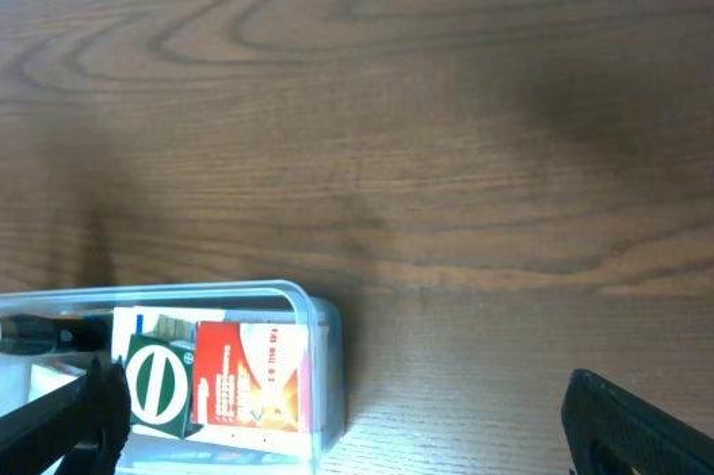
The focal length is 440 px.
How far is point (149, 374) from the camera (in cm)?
32.1
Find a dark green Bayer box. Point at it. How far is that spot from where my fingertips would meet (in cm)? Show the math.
Where the fingertips would meet: at (344, 403), depth ≈ 9.5 cm
Dark green Bayer box: at (157, 359), depth ≈ 32.0 cm
Forward = object depth - fingertip depth = 32.0 - 9.5 = 22.5 cm
Right of the fingertips ≈ -13.7 cm
Down from the fingertips ≈ 5.1 cm
Total distance = sqrt(forward^2 + right^2 + down^2) = sqrt(22.5^2 + (-13.7)^2 + 5.1^2) = 26.8 cm
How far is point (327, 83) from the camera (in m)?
0.374
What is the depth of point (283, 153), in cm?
37.8
